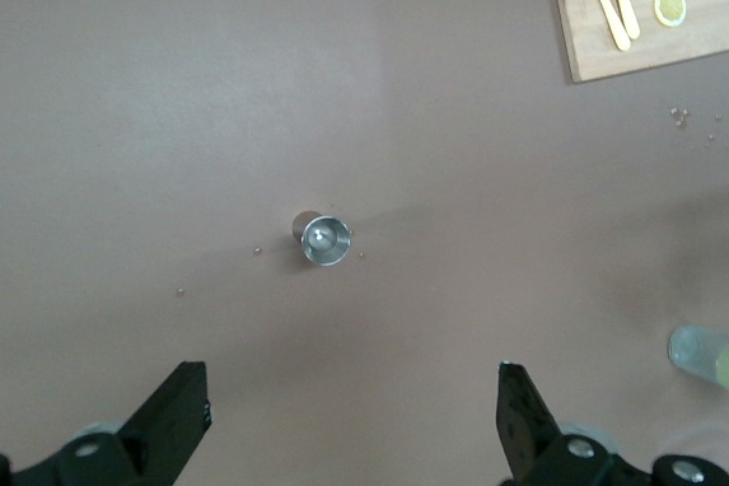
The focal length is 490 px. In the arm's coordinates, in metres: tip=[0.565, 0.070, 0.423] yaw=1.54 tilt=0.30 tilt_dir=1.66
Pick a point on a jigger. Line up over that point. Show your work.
Jigger: at (325, 239)
Spot straight below the gripper: (269, 222)
Offset right in the image: about 0.045 m
Offset up in the image: about -0.007 m
Image right, in the arm's axes = (cos(yaw), sin(yaw)) = (cos(1.54), sin(1.54)) = (0.031, 1.000)
Image up, in the arm's axes = (-sin(yaw), cos(yaw)) = (-1.000, 0.031)
Move = offset right * image right + offset up * image up = 0.045 * (0.031, 1.000) + (-0.007) * (-1.000, 0.031) = (0.008, 0.045) m
Target = tip + move = (0.565, 0.070) + (0.008, 0.045) = (0.573, 0.115) m
Distance to move = sqrt(0.008^2 + 0.045^2) = 0.046 m
Lined up to begin with (within 0.02 m)? 0.046 >= 0.02, so no
